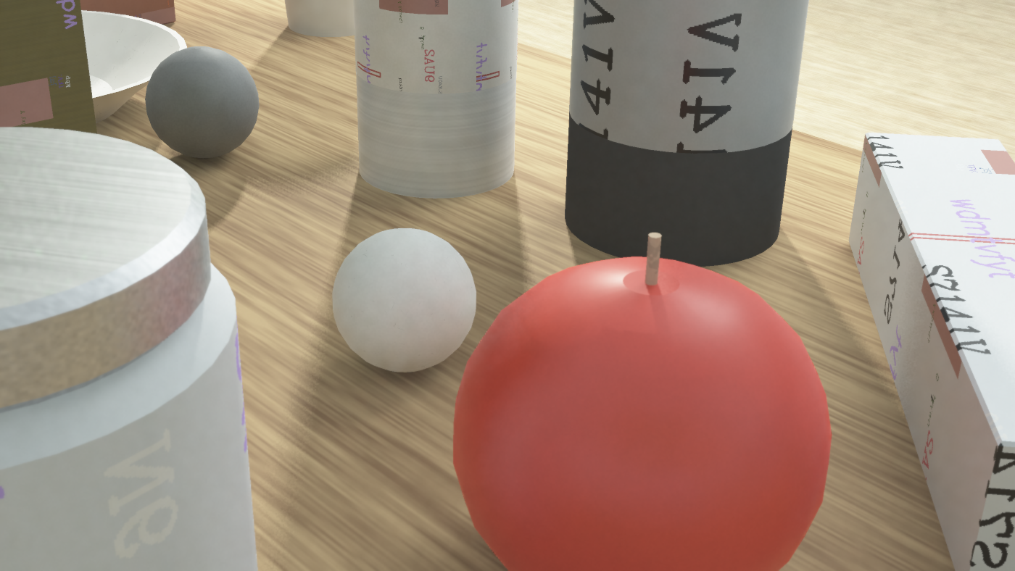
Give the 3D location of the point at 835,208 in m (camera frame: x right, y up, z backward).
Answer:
(0.120, 0.028, -0.472)

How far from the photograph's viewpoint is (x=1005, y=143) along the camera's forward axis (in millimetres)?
2513

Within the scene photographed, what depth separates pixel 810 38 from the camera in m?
3.157

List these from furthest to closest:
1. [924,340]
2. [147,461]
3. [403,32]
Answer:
1. [403,32]
2. [924,340]
3. [147,461]

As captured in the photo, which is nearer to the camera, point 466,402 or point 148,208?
point 148,208

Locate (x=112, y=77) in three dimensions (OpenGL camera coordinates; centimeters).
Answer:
(-17.6, 9.3, -57.3)

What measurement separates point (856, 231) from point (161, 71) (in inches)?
10.23

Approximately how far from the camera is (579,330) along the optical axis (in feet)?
0.796

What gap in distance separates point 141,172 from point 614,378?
0.090 meters

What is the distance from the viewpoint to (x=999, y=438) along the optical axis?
0.861 feet

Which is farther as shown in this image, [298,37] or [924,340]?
[298,37]

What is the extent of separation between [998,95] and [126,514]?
287.0 centimetres

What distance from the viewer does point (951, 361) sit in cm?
30.1

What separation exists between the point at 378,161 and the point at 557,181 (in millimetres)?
69

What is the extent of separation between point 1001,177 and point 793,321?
0.077 m

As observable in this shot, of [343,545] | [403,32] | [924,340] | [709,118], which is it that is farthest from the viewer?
[403,32]

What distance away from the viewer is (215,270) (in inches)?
8.53

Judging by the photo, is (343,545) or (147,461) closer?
(147,461)

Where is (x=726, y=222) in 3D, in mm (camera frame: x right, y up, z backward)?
(72, 21, -420)

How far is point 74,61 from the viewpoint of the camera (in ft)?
1.286

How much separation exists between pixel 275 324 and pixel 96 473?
0.210 metres

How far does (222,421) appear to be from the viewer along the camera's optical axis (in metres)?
0.198

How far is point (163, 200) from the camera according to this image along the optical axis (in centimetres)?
19.5
